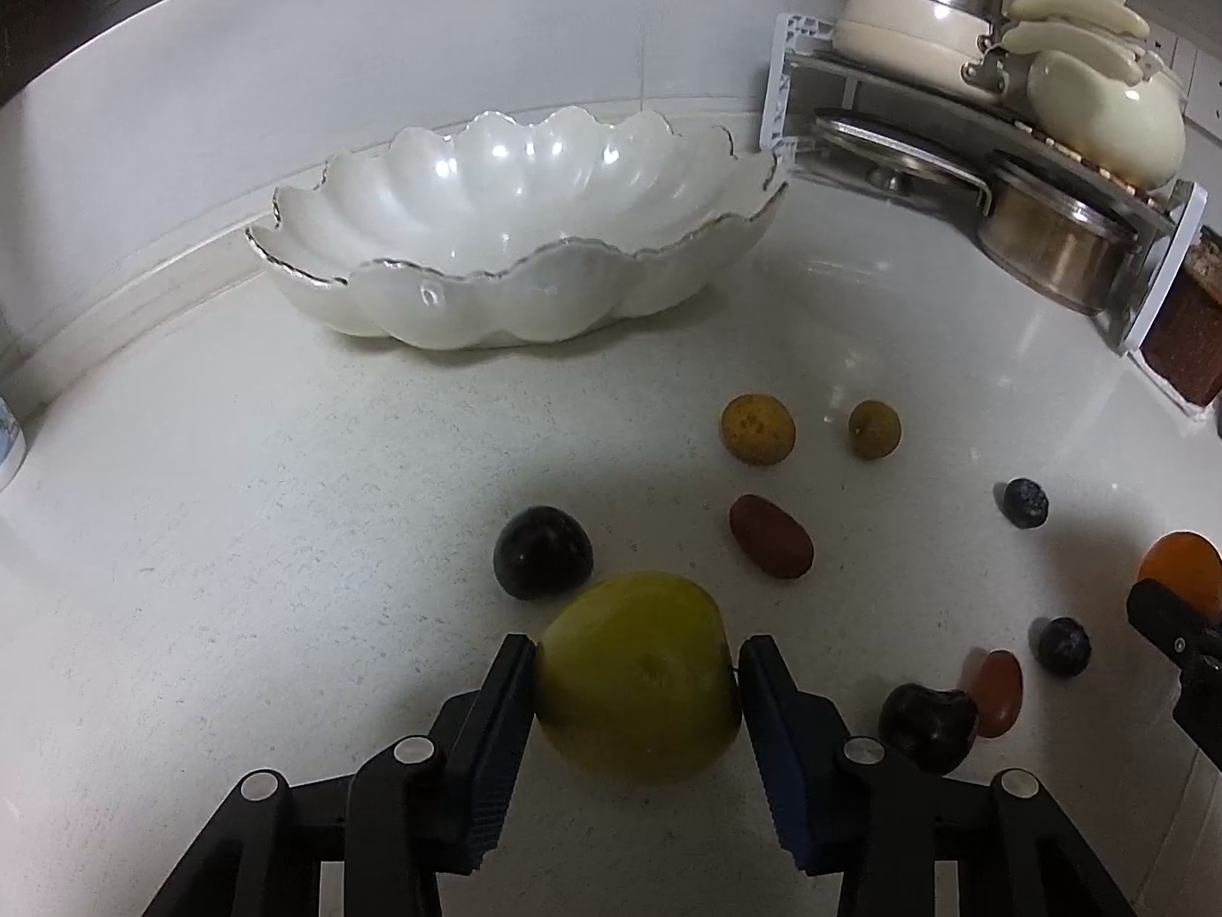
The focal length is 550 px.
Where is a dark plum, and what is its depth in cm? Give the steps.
Pixel: (542, 551)
Endpoints: (492, 558), (593, 546)
Apparent size = √((593 - 492)² + (558 - 546)²) = 102 px
True size ≈ 2.9 cm
Distance from the camera = focal length × true size / apparent size = 550 × 2.9 / 102 = 15.6 cm
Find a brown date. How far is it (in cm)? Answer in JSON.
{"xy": [769, 535], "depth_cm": 16.6}
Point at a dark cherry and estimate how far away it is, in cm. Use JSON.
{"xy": [927, 726], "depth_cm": 11.8}
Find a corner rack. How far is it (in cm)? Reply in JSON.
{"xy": [980, 137], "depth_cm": 42.5}
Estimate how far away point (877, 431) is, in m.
0.194
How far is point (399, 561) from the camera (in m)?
0.169
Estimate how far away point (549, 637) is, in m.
0.107
